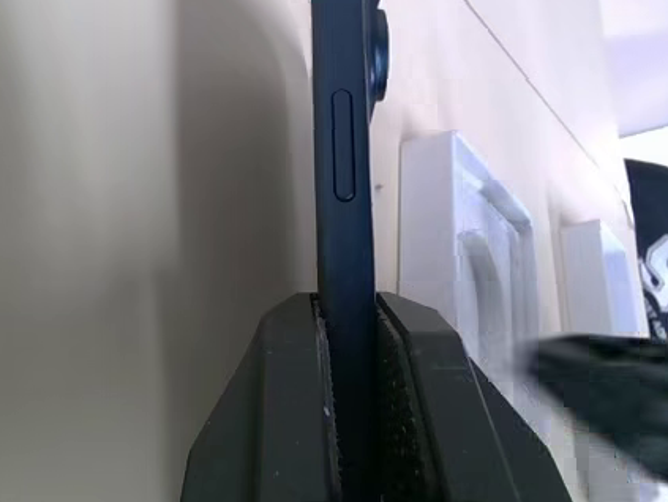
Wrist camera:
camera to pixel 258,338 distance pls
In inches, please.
3.1 in

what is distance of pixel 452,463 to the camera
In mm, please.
62 mm

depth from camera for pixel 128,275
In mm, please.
100 mm

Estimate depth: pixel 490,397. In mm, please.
72 mm

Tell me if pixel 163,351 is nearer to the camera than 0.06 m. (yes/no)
No

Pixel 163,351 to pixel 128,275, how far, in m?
0.014 m

